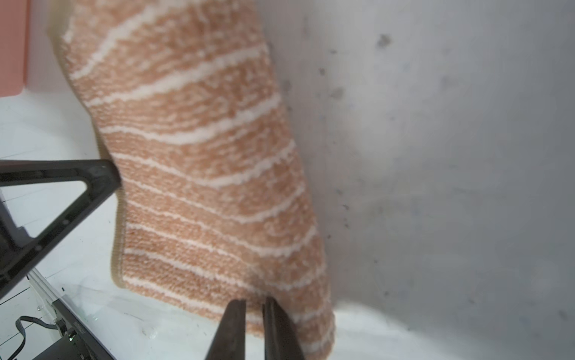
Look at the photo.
Check which of the surface at (484,11) and the surface at (259,190) is farther from the camera.
A) the surface at (259,190)
B) the surface at (484,11)
Answer: A
Determine whether the surface at (182,253) or the surface at (496,331) is closer to the camera.
A) the surface at (496,331)
B) the surface at (182,253)
Answer: A
Tell me the distance between the camera and the surface at (332,204).
A) 9.3 cm
B) 5.9 cm
Answer: A
Estimate depth: the surface at (139,190).
A) 11.3 cm
B) 5.9 cm
Answer: A
